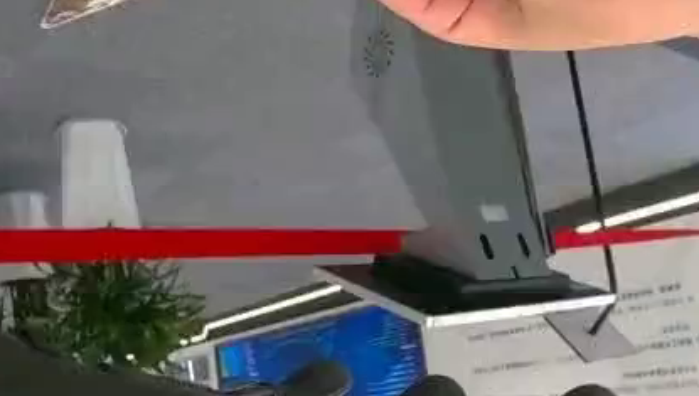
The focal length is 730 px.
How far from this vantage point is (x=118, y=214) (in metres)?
2.901

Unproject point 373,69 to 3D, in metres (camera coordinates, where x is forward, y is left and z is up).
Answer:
(1.452, -0.049, 0.250)

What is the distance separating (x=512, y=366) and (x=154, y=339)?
4461 mm

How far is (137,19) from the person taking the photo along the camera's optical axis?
7.452 feet

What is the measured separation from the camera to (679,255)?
541.3 centimetres

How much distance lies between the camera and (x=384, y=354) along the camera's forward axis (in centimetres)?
758.7

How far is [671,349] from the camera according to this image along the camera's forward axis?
17.708 ft

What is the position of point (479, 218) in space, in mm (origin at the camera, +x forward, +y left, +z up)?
(1292, -233, -37)

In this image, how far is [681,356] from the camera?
535.0cm

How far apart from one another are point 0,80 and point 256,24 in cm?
87.8

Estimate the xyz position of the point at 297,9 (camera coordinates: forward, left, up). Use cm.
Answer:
(233.1, 15.7, 58.5)

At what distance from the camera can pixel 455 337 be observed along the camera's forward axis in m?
7.066

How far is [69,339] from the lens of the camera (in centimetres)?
284.7

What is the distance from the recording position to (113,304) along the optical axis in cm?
283.3

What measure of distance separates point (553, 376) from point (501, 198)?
5.342 meters

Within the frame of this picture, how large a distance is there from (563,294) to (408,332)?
6236 millimetres
